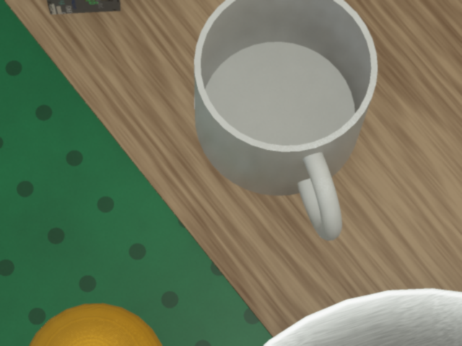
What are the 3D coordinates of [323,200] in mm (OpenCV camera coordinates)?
(43, 13, 655)

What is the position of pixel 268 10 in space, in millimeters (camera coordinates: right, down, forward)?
(19, -81, 701)

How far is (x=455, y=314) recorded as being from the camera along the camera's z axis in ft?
2.257

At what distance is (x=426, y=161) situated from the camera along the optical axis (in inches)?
28.71

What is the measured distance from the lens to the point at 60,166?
72.7 centimetres

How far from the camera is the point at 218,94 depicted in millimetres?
733

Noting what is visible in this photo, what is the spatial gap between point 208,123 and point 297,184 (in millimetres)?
62

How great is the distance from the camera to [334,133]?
2.142 ft

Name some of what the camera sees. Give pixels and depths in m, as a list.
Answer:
- mug [284,97]: 0.733 m

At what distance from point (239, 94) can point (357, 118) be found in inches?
3.81

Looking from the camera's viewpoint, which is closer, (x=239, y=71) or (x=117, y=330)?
(x=117, y=330)

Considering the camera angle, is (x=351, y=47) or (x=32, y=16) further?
(x=32, y=16)

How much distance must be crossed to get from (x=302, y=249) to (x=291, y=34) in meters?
0.112

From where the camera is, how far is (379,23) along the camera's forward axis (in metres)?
0.751

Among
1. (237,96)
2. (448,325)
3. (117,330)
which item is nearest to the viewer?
(117,330)

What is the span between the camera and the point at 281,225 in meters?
0.718

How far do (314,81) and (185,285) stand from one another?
0.416 ft

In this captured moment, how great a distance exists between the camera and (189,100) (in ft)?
2.415
